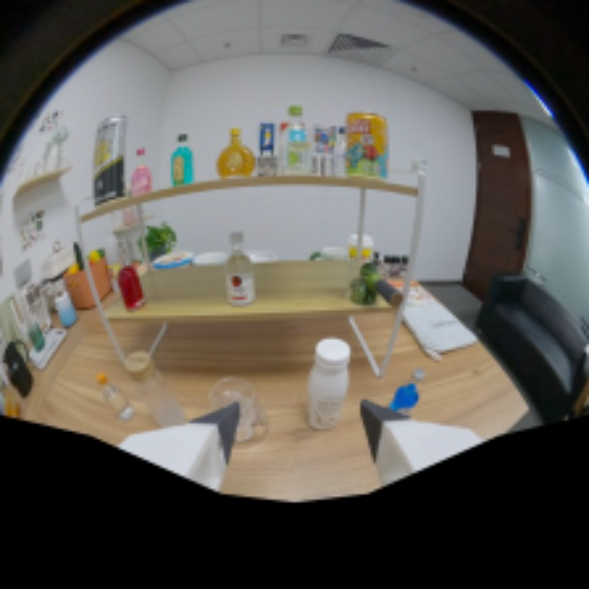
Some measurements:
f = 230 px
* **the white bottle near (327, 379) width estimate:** 4.7 cm
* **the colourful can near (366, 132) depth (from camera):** 21.1 cm
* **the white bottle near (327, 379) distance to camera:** 25.0 cm
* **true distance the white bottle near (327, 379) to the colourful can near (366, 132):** 29.7 cm
